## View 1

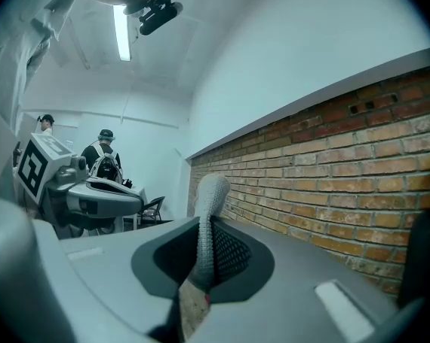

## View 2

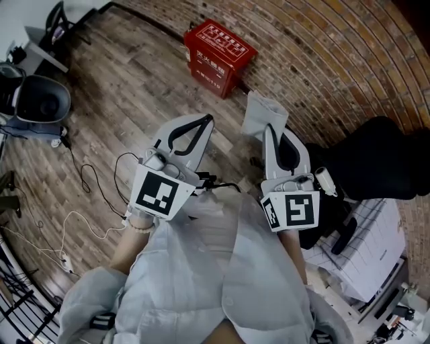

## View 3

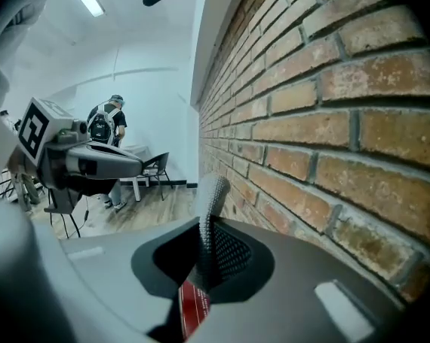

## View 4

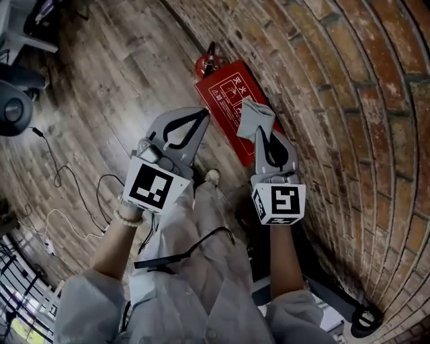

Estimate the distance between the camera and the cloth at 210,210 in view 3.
0.3 feet
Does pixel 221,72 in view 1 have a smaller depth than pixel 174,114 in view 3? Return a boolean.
true
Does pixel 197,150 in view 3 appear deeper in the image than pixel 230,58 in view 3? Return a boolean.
true
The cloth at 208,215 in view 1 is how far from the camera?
0.3 feet
